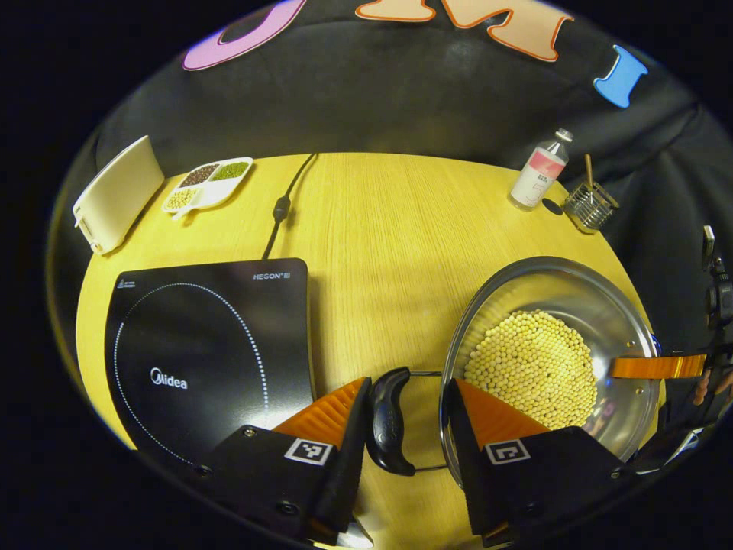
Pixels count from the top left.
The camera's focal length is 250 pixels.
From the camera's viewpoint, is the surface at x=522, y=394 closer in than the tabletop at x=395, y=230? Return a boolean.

true

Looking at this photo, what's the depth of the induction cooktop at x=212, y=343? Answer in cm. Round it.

16 cm

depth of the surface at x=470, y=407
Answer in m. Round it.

0.09 m

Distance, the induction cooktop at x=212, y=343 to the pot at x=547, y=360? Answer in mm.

293 mm

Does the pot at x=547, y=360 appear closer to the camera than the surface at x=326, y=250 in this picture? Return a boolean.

true

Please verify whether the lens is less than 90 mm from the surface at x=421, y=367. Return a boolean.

false

